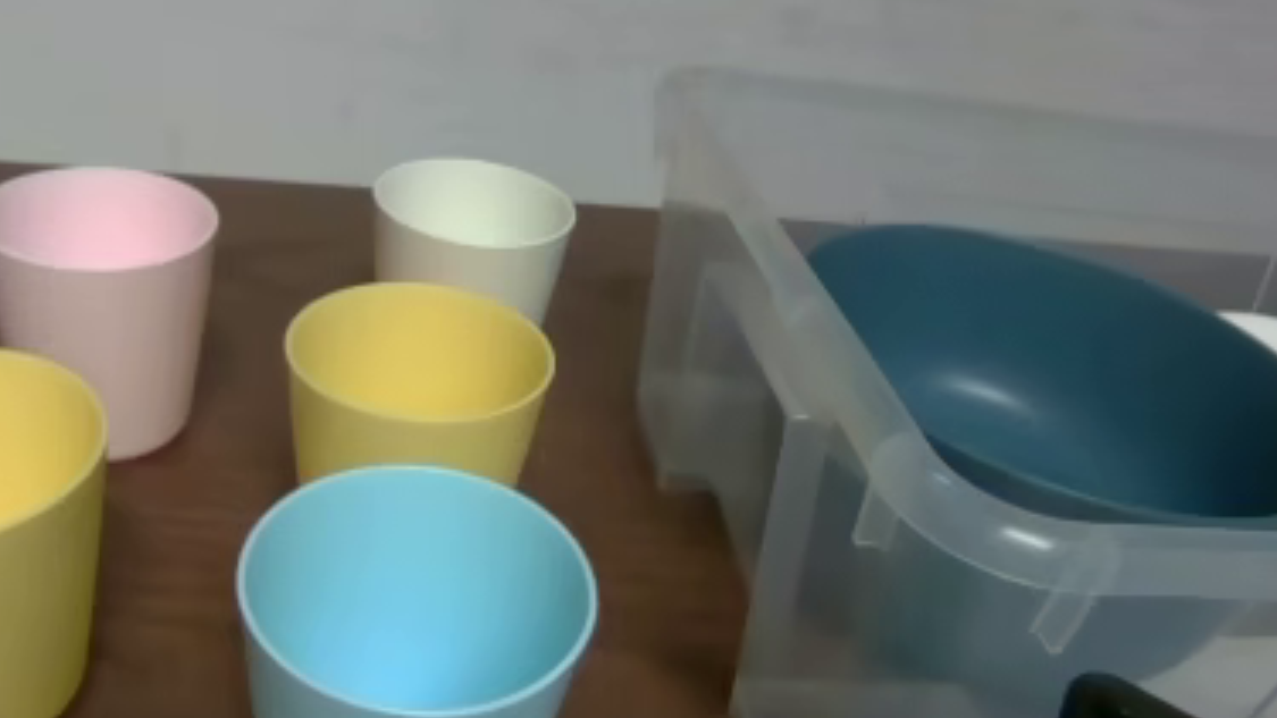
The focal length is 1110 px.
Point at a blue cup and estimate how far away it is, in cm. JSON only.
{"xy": [417, 583], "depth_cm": 27.7}
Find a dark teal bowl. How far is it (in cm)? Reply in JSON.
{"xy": [1091, 396], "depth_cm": 40.1}
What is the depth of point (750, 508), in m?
0.351
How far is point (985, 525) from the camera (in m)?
0.191
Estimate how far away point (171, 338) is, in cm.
37.0
